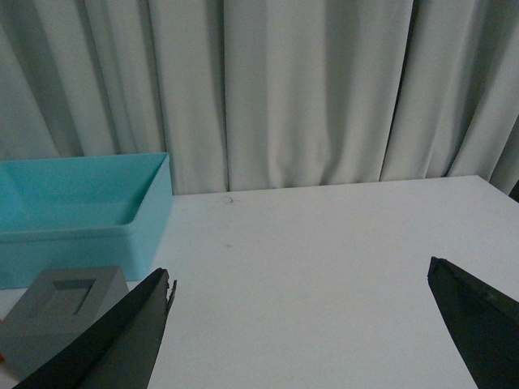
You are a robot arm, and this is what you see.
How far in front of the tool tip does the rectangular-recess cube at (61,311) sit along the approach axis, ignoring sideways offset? about 0.149 m
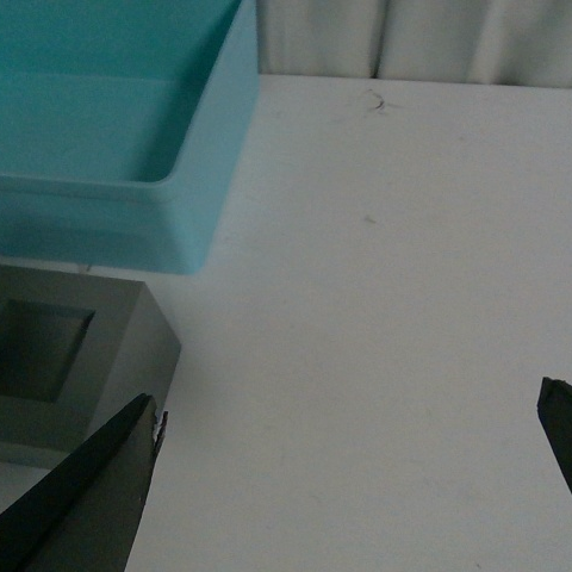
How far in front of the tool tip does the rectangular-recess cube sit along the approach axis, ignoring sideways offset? about 0.104 m
